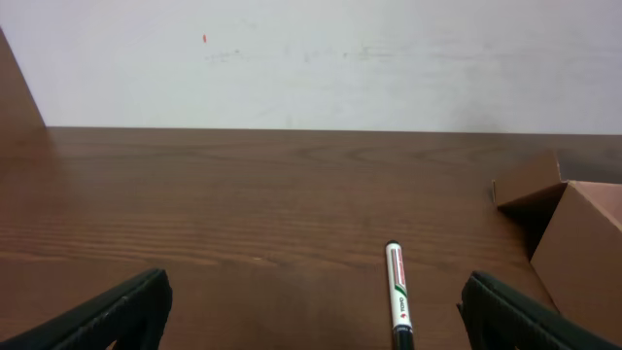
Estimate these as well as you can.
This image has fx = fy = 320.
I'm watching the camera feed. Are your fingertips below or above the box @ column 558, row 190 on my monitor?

Below.

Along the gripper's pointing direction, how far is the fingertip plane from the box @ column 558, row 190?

About 182 mm.

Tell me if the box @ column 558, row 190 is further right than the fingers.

yes

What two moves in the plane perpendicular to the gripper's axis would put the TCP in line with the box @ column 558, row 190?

226 mm right, 66 mm down.

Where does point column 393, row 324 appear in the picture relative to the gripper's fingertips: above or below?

Below.

